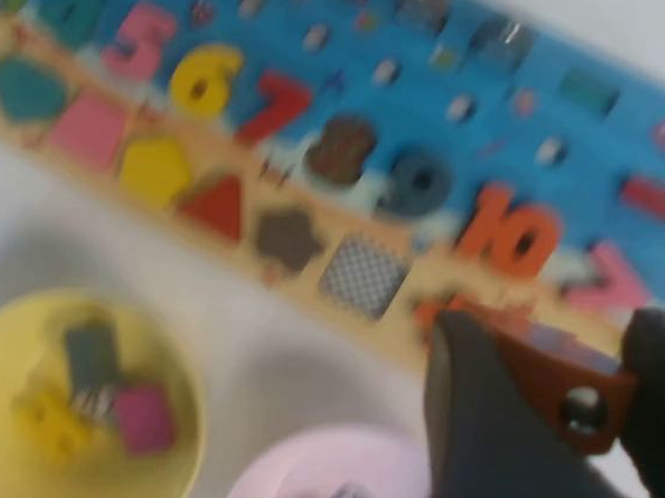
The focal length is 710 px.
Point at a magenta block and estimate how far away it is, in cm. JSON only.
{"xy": [143, 412], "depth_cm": 34.8}
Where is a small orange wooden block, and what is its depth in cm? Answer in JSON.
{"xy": [519, 237], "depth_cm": 32.7}
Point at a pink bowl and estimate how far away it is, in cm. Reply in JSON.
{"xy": [384, 465], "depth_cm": 33.7}
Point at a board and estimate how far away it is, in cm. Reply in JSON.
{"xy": [384, 147], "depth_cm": 34.1}
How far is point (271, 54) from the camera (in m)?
0.35
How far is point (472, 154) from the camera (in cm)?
33.5
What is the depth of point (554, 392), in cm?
10.5
